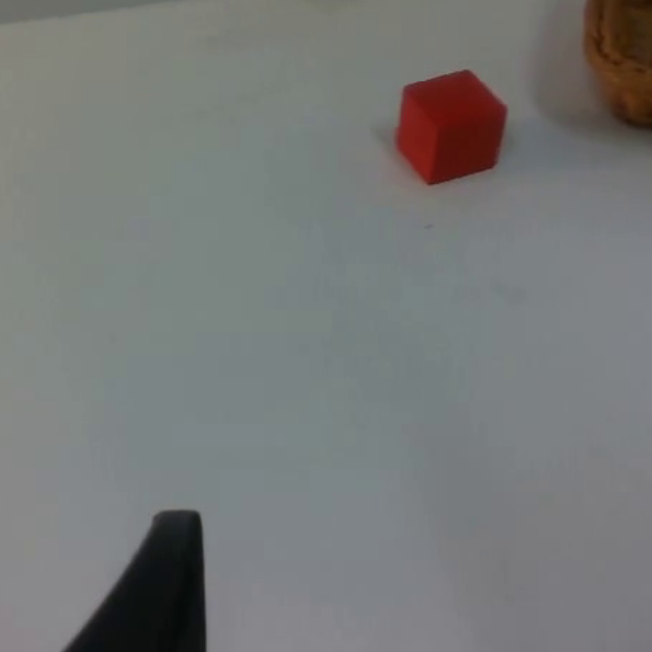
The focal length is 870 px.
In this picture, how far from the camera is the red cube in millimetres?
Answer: 544 millimeters.
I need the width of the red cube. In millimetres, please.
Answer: 73 millimeters.
